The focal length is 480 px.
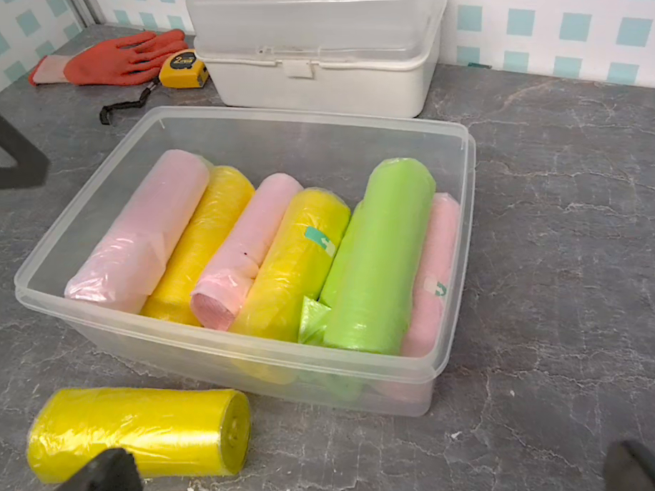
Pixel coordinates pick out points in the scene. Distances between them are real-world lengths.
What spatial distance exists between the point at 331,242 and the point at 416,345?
109mm

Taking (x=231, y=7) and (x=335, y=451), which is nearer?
(x=335, y=451)

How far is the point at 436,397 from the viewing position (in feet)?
1.111

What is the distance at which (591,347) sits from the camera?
336 mm

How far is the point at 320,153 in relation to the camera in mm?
435

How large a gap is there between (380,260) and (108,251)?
0.631ft

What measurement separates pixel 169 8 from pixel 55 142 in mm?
299

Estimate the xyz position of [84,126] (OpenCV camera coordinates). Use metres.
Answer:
(-0.307, -0.143, 0.632)

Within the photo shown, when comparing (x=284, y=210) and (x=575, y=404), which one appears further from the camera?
(x=284, y=210)

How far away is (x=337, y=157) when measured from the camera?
43.3 centimetres

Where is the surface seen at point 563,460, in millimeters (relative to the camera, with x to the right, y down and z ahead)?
(149, 125, 298)

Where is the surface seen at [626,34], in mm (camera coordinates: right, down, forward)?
(338, -222, 501)

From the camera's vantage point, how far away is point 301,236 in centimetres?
37.3

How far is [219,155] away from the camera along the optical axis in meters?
0.466

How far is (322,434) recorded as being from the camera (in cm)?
34.0

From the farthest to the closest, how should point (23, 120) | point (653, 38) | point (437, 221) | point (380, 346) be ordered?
point (23, 120)
point (653, 38)
point (437, 221)
point (380, 346)

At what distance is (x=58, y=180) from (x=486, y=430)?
0.516m

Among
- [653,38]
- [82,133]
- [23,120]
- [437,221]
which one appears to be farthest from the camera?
[23,120]

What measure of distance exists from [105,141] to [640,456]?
2.075 feet

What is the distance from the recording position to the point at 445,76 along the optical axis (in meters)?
0.568

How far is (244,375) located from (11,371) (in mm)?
225

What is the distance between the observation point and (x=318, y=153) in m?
0.436

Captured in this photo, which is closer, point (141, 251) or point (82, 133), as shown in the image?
point (141, 251)
